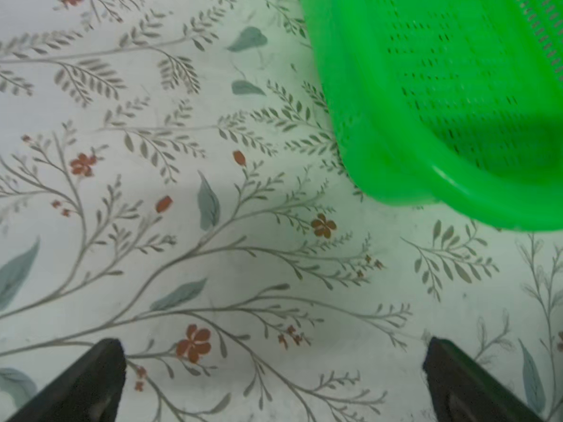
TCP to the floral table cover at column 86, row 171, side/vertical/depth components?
It's 10.0 cm left, 1.3 cm up and 9.3 cm forward.
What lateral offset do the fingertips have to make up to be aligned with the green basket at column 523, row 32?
That's 22.0 cm right.
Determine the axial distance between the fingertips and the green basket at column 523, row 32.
23.7 cm in the pointing direction.
